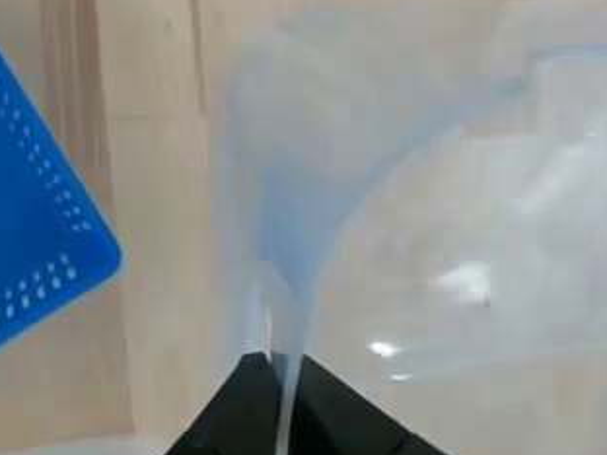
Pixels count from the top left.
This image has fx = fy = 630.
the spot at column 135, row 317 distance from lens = 29.7 cm.
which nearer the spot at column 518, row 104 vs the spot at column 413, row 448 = The spot at column 413, row 448.
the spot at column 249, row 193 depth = 31.8 cm.
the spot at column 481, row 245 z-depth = 36.2 cm.
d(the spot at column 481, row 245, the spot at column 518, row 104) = 8.0 cm.
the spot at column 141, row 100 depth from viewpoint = 29.4 cm.
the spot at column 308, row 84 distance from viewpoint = 33.0 cm.
